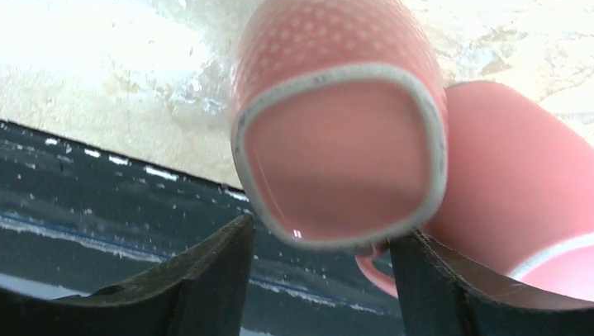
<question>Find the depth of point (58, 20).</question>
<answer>6.8 in</answer>
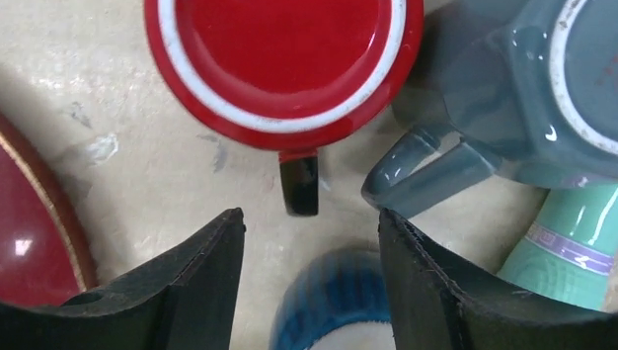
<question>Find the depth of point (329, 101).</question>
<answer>4.8 in</answer>
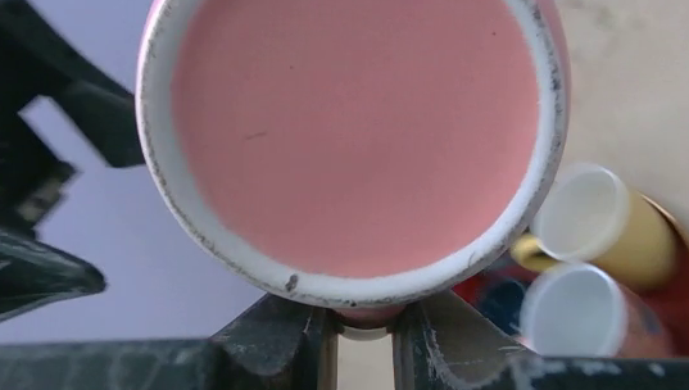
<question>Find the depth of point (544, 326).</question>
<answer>16.7 in</answer>
